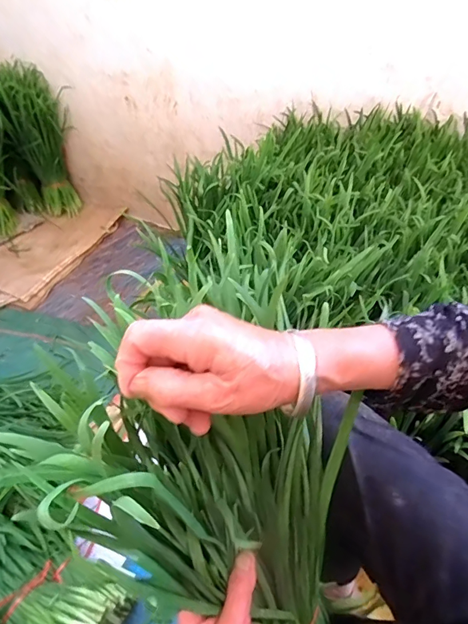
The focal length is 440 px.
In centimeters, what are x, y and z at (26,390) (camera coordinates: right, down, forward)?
(-50.2, 18.9, 105.9)

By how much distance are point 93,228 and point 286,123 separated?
2.738ft

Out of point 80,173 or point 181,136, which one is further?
point 80,173

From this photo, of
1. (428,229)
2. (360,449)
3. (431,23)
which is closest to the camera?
(360,449)

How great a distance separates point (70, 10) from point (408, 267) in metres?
1.225

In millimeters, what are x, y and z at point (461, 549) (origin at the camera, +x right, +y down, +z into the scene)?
(216, 225, 404)

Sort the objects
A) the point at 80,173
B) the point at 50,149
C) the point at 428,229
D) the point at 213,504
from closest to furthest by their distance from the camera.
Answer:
1. the point at 213,504
2. the point at 428,229
3. the point at 50,149
4. the point at 80,173

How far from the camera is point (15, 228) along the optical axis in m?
1.638

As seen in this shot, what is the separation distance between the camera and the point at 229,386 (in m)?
0.258

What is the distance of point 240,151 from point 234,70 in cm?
38.8

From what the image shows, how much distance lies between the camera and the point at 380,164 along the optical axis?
88.3cm

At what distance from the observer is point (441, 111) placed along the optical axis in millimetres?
962

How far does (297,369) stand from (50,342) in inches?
45.04

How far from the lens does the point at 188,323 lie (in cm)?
25.9

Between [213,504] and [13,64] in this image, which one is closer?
[213,504]

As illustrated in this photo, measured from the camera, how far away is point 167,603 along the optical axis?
30.6cm

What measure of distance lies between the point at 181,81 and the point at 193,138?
15.9cm

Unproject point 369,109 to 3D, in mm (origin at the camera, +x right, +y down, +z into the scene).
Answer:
(324, -481, 1039)

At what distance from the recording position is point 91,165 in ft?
5.407

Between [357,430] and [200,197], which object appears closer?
[357,430]

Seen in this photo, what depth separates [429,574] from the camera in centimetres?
40.8

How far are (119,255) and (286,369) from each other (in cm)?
137.5

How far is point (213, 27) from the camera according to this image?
1.121m
